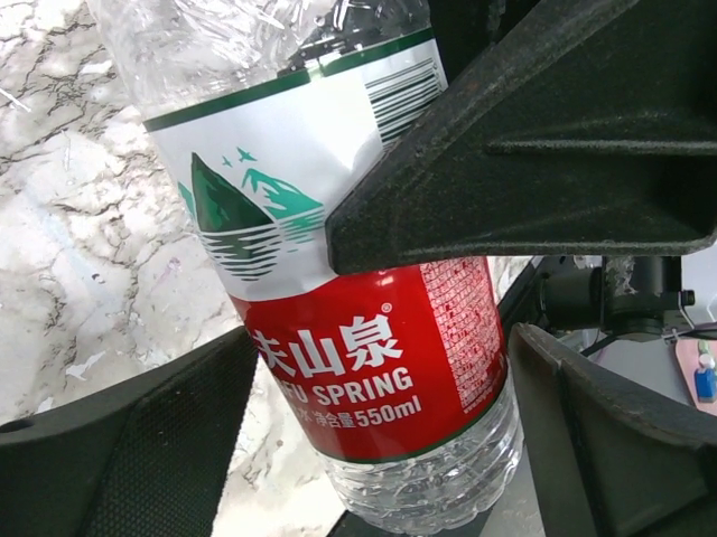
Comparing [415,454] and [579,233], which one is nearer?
[579,233]

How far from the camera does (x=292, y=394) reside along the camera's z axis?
122mm

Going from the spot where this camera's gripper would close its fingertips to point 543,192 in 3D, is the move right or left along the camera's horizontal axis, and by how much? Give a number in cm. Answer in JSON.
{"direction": "right", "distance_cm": 3.0}

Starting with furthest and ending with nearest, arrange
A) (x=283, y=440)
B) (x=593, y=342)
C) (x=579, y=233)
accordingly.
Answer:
1. (x=593, y=342)
2. (x=283, y=440)
3. (x=579, y=233)

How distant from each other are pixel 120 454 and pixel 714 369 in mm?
978

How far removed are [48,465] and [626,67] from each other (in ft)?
0.351

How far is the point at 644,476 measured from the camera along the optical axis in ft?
0.213

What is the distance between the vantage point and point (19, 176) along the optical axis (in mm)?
239

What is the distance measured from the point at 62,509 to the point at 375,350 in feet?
0.195

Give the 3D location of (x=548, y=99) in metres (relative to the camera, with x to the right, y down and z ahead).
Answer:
(0.033, -0.029, 0.081)

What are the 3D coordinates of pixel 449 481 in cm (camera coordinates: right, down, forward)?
(2.5, 5.7, 12.7)

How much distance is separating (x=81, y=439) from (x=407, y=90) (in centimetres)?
7.8

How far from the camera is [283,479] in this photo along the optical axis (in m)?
0.300

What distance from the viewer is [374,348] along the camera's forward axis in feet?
0.347

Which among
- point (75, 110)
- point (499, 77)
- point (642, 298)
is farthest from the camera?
point (642, 298)

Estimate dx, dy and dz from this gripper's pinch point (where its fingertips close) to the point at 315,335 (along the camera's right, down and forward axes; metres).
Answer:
(-0.016, -0.006, -0.043)

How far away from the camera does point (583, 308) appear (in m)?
0.459

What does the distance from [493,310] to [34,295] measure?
0.706ft

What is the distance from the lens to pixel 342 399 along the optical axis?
11.3 cm

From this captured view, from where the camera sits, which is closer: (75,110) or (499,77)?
(499,77)

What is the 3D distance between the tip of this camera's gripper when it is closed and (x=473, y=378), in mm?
38

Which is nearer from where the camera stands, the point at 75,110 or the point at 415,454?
the point at 415,454

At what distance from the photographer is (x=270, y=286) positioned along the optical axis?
0.102m

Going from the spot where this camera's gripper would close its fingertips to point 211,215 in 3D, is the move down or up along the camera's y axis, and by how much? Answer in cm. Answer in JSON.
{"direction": "up", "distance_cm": 3.1}

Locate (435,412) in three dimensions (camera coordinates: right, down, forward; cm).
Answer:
(1.9, 3.4, 11.4)

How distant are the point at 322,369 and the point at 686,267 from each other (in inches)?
15.77

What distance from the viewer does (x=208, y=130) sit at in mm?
90
